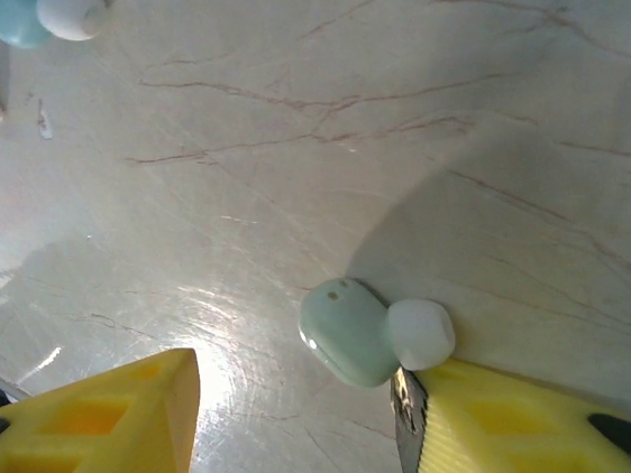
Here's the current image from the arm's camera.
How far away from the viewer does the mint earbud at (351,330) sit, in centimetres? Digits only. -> 8.3
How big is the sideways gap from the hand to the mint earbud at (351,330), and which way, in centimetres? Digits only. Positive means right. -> 1.1
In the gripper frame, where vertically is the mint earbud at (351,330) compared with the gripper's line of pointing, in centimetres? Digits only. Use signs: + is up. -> 1.5
